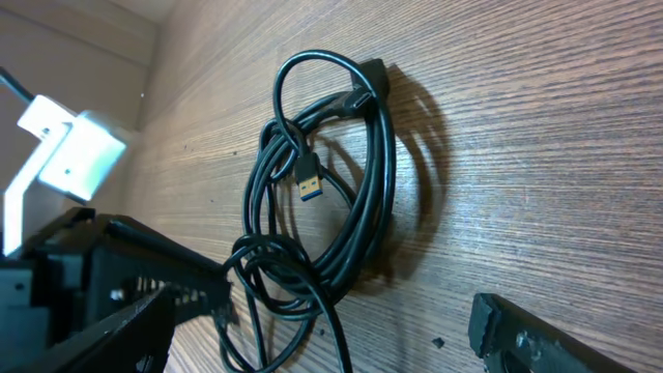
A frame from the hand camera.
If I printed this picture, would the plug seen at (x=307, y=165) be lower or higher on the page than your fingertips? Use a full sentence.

The plug seen at (x=307, y=165) is higher in the picture.

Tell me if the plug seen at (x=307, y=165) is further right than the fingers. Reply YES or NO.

NO

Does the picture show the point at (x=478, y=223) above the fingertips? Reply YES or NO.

YES.

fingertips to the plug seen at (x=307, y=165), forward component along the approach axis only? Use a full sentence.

The plug seen at (x=307, y=165) lies ahead of the gripper tips, along the gripper axis, by 11 cm.

